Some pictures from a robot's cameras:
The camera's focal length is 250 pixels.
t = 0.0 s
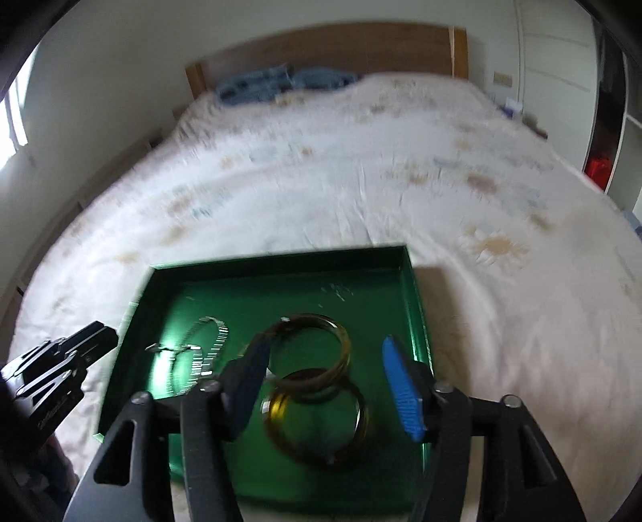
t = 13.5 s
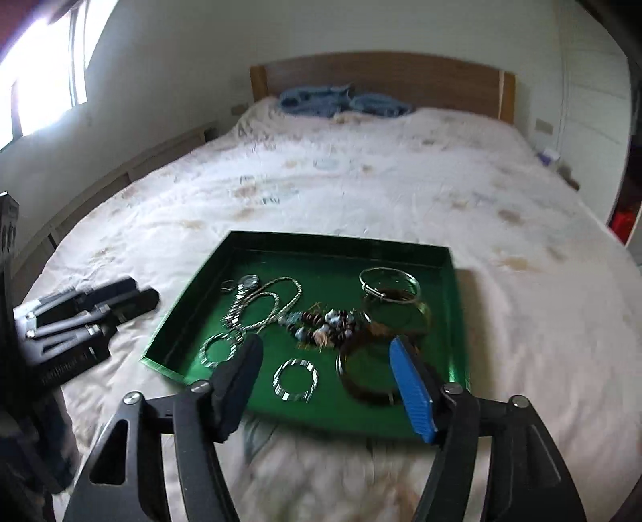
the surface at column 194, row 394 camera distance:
6.6 cm.
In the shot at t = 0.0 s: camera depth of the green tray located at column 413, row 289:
19.4 cm.
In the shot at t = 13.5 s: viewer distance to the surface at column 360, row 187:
48.7 cm.
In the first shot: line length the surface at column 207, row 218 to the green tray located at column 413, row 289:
33.9 cm.
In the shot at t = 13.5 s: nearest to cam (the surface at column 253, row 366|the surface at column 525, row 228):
The surface at column 253, row 366.
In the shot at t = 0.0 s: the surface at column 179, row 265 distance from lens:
25.5 cm.
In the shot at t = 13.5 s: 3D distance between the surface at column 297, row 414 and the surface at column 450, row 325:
17.0 cm.
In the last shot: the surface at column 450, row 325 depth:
22.8 cm.
